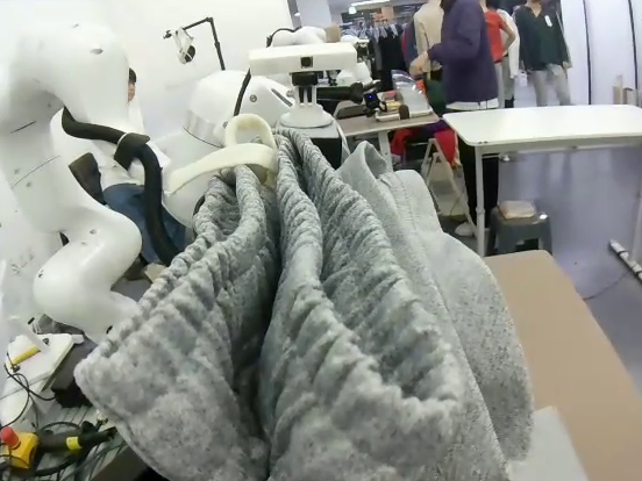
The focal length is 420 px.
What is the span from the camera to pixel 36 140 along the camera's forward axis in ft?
1.876

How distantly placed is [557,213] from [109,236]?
2827 millimetres

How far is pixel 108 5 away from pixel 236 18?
1326 millimetres

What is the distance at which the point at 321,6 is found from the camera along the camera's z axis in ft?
18.248

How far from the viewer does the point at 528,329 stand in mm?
593

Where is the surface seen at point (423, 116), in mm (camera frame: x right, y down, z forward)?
(519, -626, 2027)

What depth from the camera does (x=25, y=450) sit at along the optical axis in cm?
64.4

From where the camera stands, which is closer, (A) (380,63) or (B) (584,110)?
(B) (584,110)

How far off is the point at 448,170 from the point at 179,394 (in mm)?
2701

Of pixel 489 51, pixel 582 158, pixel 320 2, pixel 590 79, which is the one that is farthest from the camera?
pixel 320 2

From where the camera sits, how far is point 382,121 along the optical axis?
2.110m

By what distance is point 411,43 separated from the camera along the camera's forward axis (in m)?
3.552

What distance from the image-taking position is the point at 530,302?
2.115 ft

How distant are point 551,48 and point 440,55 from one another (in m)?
2.294

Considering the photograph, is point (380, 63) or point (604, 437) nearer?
point (604, 437)

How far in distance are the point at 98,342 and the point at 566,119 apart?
78.55 inches

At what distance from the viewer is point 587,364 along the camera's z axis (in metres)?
0.496

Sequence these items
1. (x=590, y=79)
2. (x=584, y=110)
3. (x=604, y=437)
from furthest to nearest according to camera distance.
(x=590, y=79), (x=584, y=110), (x=604, y=437)

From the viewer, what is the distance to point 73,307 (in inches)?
22.98

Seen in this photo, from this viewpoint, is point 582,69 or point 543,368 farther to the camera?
point 582,69

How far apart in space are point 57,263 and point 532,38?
4342 mm

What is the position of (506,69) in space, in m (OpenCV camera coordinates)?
(1.765, -1.646, 3.532)

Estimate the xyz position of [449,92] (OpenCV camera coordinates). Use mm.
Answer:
(742, -860, 2265)
